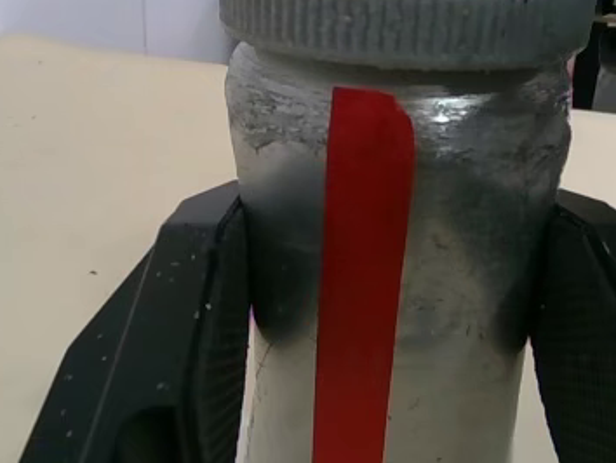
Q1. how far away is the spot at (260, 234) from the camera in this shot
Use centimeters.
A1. 8.2 cm

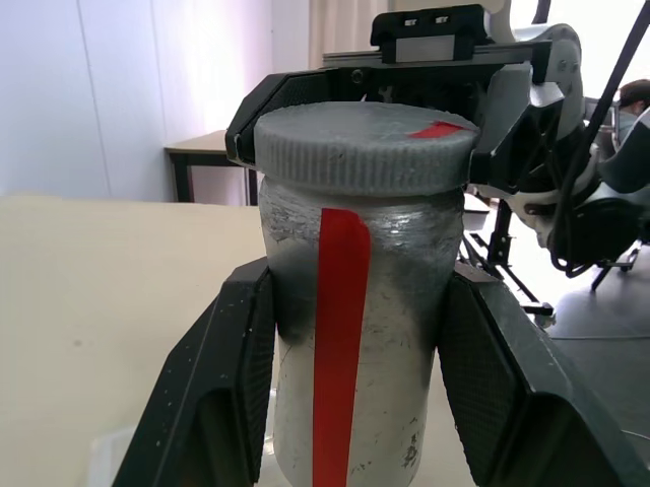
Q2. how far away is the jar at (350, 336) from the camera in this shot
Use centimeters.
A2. 7.8 cm

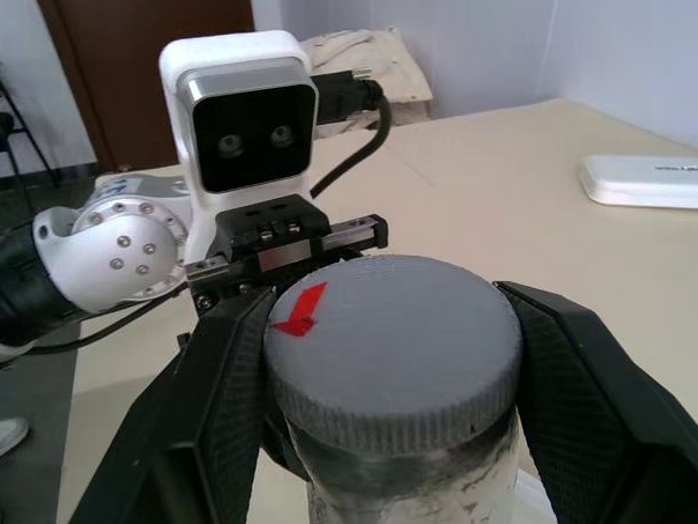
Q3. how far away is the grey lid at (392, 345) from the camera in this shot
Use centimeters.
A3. 7.9 cm

